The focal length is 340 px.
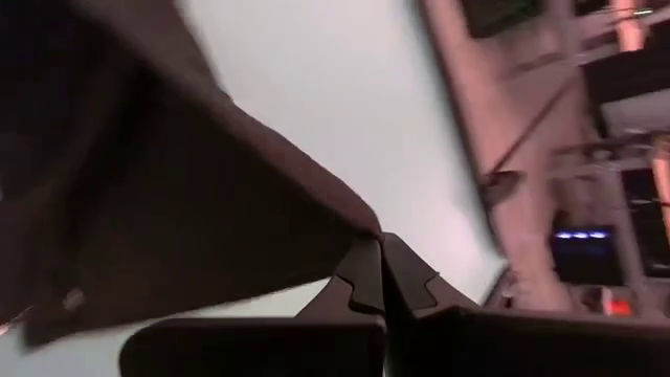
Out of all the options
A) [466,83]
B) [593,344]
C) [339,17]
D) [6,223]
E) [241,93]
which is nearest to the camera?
[593,344]

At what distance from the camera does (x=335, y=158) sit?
12.16 inches

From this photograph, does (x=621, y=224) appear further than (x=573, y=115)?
No

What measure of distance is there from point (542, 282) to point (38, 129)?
330.4 cm

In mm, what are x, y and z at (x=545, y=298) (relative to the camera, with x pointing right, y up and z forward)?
(1727, -914, 2813)

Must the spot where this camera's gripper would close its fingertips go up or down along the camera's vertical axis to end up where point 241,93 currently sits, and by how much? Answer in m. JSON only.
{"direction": "up", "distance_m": 0.090}

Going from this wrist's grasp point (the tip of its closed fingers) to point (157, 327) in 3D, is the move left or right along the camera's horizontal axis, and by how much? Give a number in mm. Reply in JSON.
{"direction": "left", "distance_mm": 29}

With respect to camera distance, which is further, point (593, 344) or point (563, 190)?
point (563, 190)

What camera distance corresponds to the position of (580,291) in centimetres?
307.8

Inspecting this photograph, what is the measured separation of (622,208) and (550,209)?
20.28 inches

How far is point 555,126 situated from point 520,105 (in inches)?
31.31

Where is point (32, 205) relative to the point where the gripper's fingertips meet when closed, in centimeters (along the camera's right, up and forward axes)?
(-15.5, 1.1, 4.9)

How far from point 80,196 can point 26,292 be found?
49 mm

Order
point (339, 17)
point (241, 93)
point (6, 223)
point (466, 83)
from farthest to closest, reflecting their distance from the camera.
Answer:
point (466, 83) > point (339, 17) > point (241, 93) > point (6, 223)

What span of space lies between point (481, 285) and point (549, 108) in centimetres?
354.6

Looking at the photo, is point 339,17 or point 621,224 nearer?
point 339,17

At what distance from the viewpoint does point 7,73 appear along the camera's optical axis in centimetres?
15.7

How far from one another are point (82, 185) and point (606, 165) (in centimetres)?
336.7

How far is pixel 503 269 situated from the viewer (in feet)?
1.659

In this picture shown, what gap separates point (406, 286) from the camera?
0.070 meters

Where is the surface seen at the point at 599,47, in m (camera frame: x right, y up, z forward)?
(1.756, 0.960, 2.269)

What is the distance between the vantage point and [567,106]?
3.727 m

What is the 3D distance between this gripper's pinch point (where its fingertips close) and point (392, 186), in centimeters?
25.6

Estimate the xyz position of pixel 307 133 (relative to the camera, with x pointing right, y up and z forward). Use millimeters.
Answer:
(-27, 48, 290)

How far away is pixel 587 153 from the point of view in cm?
301.2

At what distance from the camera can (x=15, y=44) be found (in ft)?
0.524

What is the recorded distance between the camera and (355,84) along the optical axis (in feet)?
1.104
